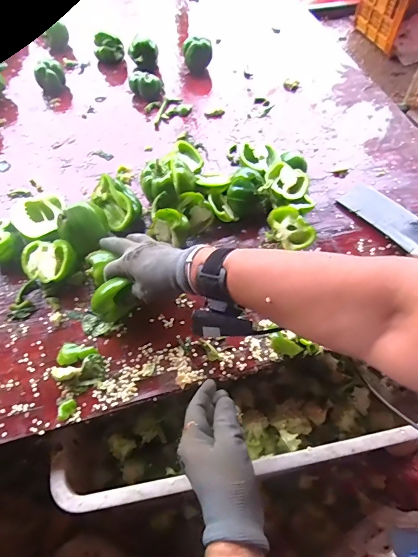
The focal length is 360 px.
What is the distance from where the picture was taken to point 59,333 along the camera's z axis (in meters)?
0.469

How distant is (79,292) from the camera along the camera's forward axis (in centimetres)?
50.0

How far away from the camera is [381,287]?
25.5 cm

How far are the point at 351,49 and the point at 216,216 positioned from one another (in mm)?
1484

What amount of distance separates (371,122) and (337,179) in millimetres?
194

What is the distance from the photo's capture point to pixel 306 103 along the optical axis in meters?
0.739

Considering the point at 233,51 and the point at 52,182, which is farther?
the point at 233,51

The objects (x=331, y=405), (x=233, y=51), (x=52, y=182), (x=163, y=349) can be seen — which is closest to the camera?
(x=163, y=349)

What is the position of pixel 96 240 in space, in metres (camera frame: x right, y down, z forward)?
(-0.161, -0.054, 0.508)

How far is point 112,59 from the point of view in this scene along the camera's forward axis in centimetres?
79.6

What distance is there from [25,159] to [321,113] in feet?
1.898

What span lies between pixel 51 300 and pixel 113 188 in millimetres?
189

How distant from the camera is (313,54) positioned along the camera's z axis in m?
0.833

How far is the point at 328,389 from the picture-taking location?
21.31 inches

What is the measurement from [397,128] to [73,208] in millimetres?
628

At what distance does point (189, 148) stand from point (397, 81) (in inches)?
51.70

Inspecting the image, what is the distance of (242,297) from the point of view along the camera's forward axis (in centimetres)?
34.8

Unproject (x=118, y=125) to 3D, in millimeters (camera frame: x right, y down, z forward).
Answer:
(-176, -295, 689)

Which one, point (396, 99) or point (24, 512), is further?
point (396, 99)

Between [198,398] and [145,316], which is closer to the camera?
[198,398]

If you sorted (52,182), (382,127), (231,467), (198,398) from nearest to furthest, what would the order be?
1. (231,467)
2. (198,398)
3. (52,182)
4. (382,127)

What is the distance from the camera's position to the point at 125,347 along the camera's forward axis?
1.518 ft

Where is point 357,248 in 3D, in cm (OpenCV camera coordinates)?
(22.9, -4.6, 55.2)
